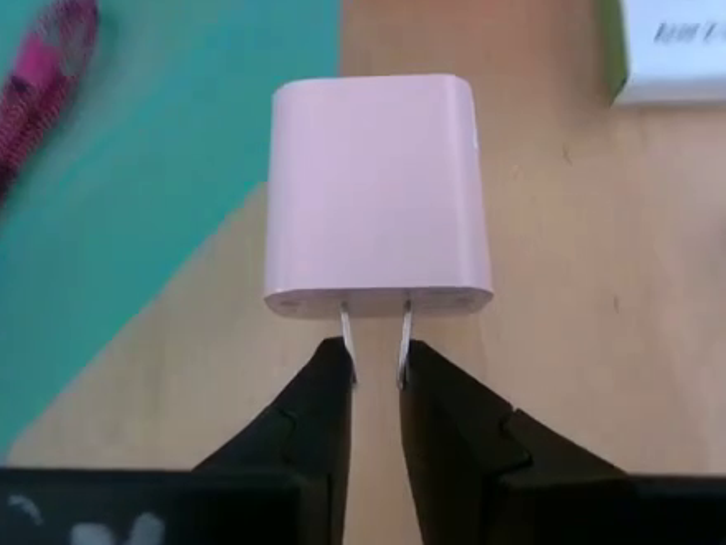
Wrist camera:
Roughly how much farther back than the point at (348, 189) is the point at (461, 22)?
Answer: Roughly 8.5 cm.
For the log: distance between the point at (461, 22) and the point at (205, 109)?
Answer: Roughly 9.4 cm.
Any idea how far the point at (348, 189) is from the point at (550, 337)?
Answer: Roughly 8.0 cm.
Determine whether the point at (340, 342) is located at a distance greater than 5 cm from the camera. Reply YES or NO.
Answer: YES.
